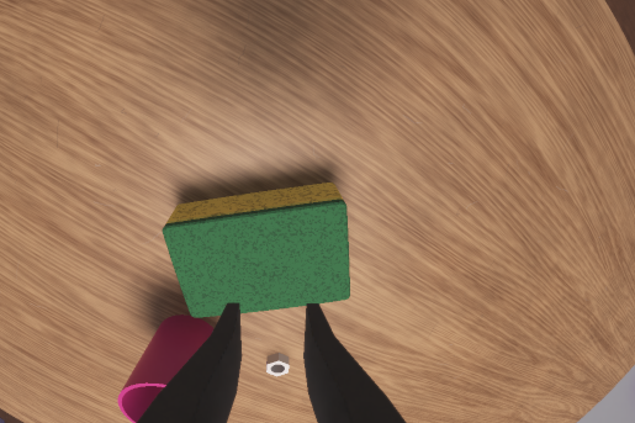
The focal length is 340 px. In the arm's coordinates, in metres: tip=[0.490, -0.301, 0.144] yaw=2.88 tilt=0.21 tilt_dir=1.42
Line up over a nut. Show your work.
Nut: at (278, 368)
Spot straight below the gripper: (270, 218)
Offset right in the picture ~ 0.008 m
Offset up in the picture ~ -0.162 m
Picture right, in the arm's axes = (cos(yaw), sin(yaw)) = (cos(2.88), sin(2.88)) = (-0.966, 0.259)
Picture up, in the arm's axes = (-sin(yaw), cos(yaw)) = (-0.259, -0.966)
Move = offset right * picture right + offset up * picture up = 0.008 * (-0.966, 0.259) + (-0.162) * (-0.259, -0.966) = (0.034, 0.159) m
Target = tip + move = (0.490, -0.301) + (0.034, 0.159) = (0.524, -0.142) m
Length of the move = sqrt(0.034**2 + 0.159**2) = 0.163 m
Lined up already (within 0.02 m)? 0.163 >= 0.02, so no
